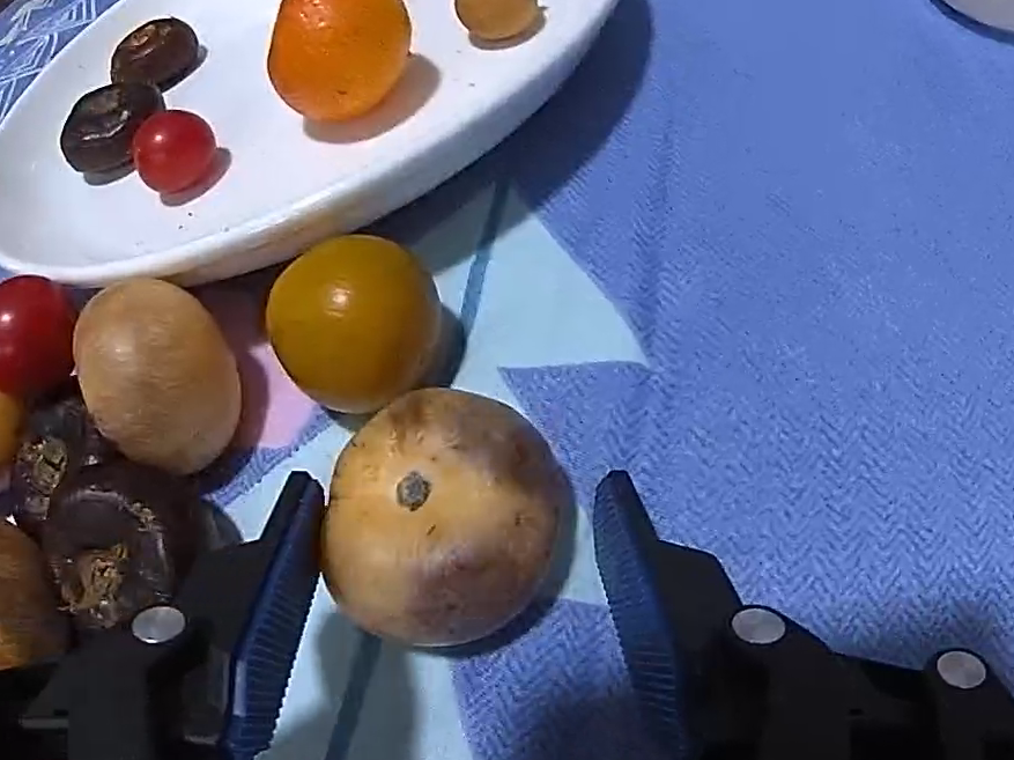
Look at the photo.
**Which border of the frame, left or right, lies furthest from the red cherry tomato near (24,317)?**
Right.

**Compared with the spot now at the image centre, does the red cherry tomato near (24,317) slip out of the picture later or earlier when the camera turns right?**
Earlier.

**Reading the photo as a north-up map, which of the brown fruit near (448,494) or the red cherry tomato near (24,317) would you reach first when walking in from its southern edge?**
The brown fruit.

